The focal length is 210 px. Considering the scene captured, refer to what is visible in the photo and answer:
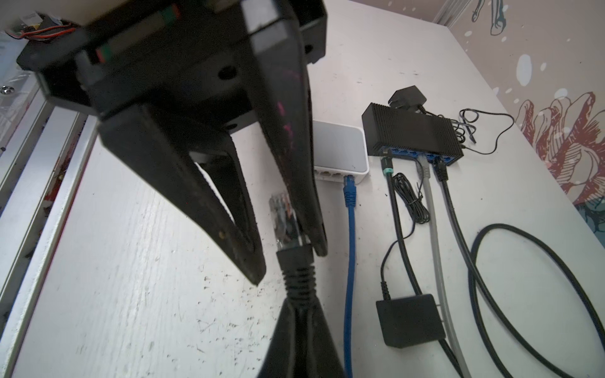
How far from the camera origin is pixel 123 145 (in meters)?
0.070

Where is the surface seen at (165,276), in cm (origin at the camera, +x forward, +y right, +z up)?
(17.9, -11.4, -7.1)

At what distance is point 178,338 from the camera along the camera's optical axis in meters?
0.164

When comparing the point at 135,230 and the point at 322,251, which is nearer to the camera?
the point at 322,251

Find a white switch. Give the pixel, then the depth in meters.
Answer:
[340,144], 0.263 meters

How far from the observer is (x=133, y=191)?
0.663 feet

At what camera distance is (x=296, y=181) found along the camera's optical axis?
0.078 m

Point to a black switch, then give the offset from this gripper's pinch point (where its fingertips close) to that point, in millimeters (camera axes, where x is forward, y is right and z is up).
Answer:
(412, 131), offset (210, 160, 124)

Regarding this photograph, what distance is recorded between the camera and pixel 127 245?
0.182 m

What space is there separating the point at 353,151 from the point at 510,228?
0.256m

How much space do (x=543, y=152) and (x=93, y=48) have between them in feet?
2.244

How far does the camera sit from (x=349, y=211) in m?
0.237

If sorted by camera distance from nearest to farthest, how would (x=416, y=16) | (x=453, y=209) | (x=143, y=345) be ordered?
(x=143, y=345)
(x=453, y=209)
(x=416, y=16)

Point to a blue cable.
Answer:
(350, 229)

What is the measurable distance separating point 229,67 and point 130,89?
1.26 inches

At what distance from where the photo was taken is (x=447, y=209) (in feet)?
0.959

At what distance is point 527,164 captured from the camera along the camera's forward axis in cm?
39.1

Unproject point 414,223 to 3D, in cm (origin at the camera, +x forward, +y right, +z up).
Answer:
(26.2, 14.0, -4.4)

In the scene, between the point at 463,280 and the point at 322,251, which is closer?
the point at 322,251

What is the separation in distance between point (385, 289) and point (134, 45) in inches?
9.32
